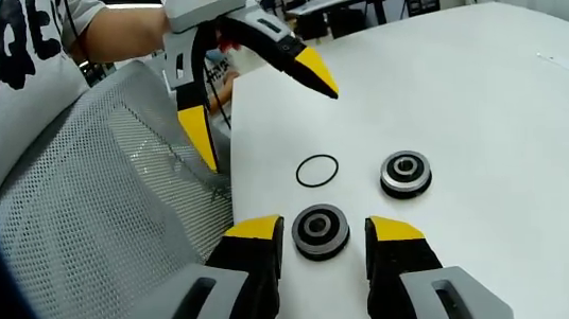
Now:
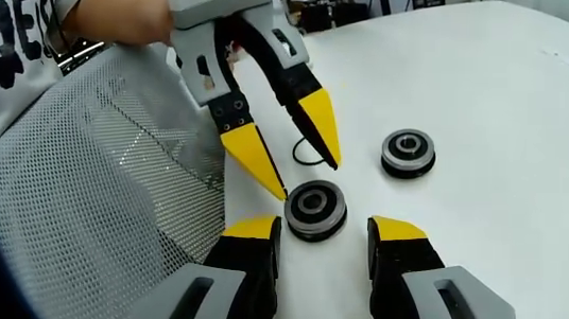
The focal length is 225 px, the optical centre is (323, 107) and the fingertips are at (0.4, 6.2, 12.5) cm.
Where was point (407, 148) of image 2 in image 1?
[404, 171]
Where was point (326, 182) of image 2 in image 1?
[329, 206]
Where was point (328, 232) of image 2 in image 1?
[332, 252]
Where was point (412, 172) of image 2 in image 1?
[410, 192]
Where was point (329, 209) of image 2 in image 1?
[333, 232]
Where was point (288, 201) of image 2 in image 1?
[294, 225]
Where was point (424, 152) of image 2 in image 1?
[420, 173]
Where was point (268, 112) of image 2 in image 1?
[270, 132]
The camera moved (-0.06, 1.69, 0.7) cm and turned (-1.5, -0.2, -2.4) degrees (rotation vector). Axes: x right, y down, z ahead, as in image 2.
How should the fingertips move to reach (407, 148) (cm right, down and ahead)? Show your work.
In image 1: (404, 171)
Lens distortion: too large to triangulate
Depth by eye ≈ 16.2 cm
Right of the camera ≈ 6.4 cm
Down from the camera ≈ 3.2 cm
Offset = (right, down, depth) - fingertips = (6.4, 3.2, 16.2) - (0.4, 6.2, 12.5) = (6.0, -3.0, 3.7) cm
Between the fingers? no
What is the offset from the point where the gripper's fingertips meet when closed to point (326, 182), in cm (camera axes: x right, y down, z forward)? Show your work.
In image 1: (329, 206)
Lens distortion: too large to triangulate
Depth by eye ≈ 15.2 cm
Right of the camera ≈ 0.2 cm
Down from the camera ≈ 5.3 cm
Offset = (right, down, depth) - fingertips = (0.2, 5.3, 15.2) - (0.4, 6.2, 12.5) = (-0.2, -0.9, 2.7) cm
Between the fingers? no
